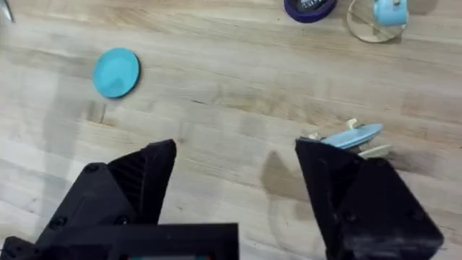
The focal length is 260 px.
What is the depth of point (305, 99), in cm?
48.7
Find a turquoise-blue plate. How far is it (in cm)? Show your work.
Location: (116, 72)
Opposite edges: (116, 48), (116, 97)
Size in the image = 97 - 48 = 49 px
Real size ~ 11.4 cm
Depth = focal length * real size / size in the image = 260 * 11.4 / 49 = 60.5 cm
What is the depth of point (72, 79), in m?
0.621
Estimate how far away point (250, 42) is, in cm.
52.9
